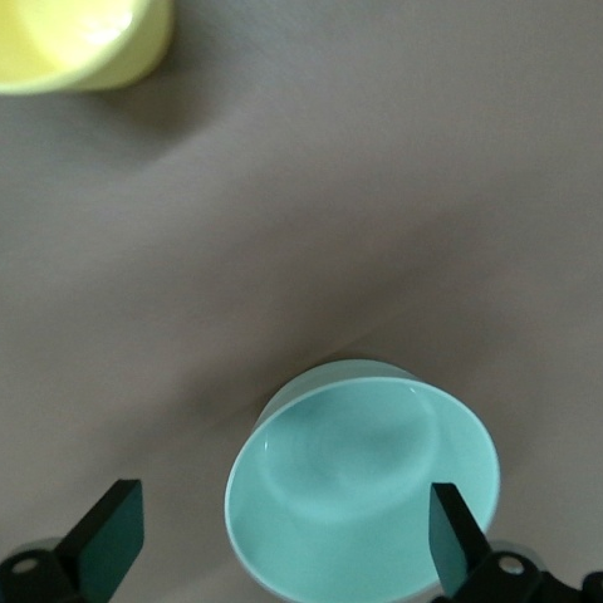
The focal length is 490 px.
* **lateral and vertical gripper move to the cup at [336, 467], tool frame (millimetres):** right: 19, down: 29
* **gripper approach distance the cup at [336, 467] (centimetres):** 8.5
